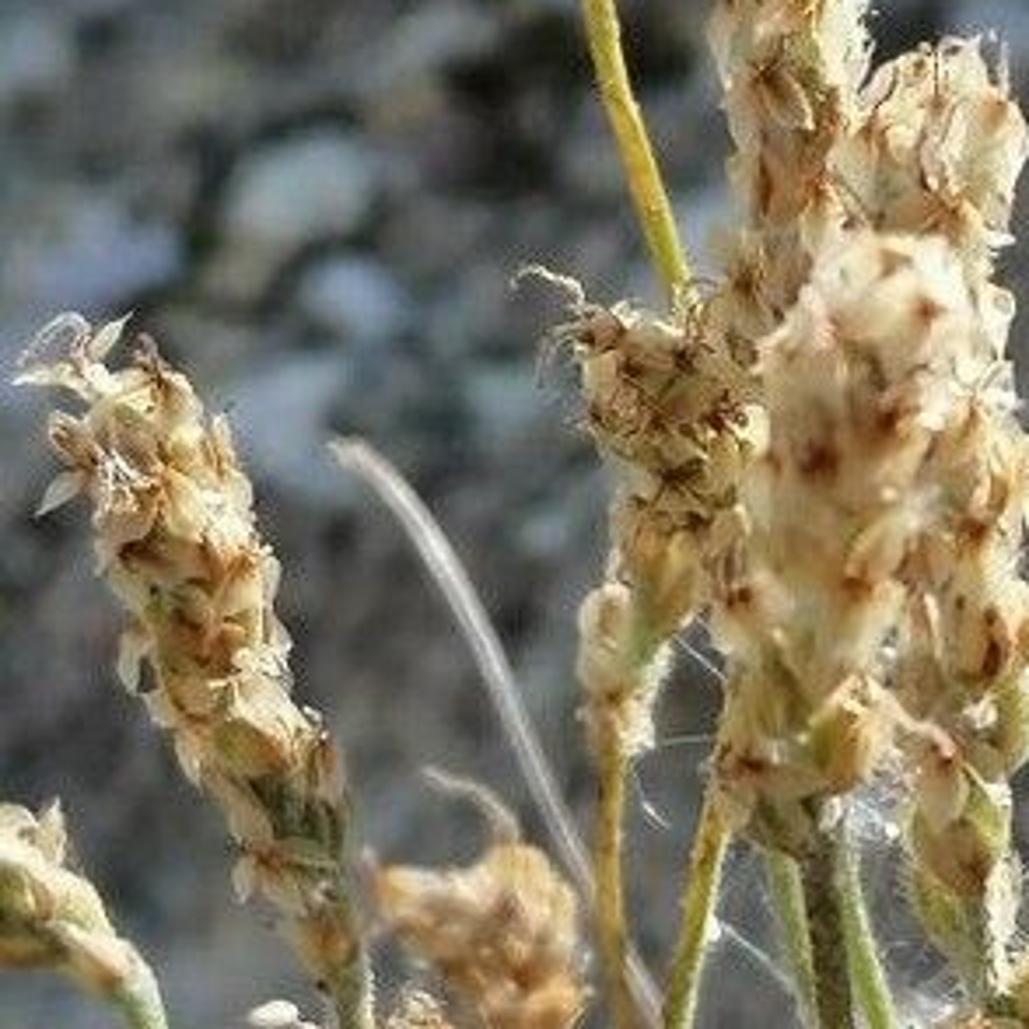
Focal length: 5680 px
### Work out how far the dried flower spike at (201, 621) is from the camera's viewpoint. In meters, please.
I'd say 0.204 meters.

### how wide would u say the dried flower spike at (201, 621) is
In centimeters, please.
Somewhere near 0.6 centimeters.

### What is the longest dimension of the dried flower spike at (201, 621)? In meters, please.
Somewhere around 0.025 meters.

